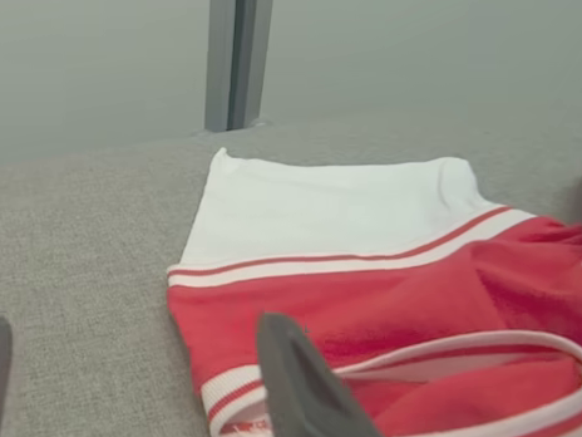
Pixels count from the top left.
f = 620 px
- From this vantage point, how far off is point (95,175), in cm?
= 31.6
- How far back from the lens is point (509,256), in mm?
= 220
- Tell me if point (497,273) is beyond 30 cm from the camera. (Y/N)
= N.
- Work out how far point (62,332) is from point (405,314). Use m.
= 0.114
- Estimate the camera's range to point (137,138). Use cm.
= 65.2
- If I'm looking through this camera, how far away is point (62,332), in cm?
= 20.4
